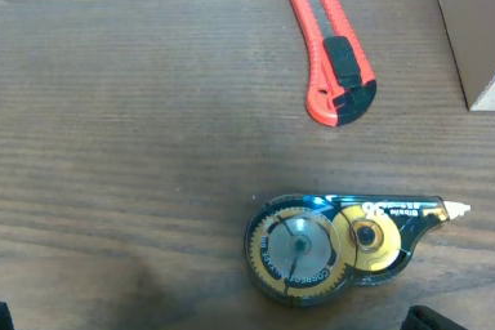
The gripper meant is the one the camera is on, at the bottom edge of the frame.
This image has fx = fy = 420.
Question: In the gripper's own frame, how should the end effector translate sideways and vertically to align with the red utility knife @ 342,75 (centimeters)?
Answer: Right 7.6 centimeters; up 2.2 centimeters.

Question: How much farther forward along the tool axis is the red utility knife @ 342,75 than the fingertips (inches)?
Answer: About 6.3 inches.

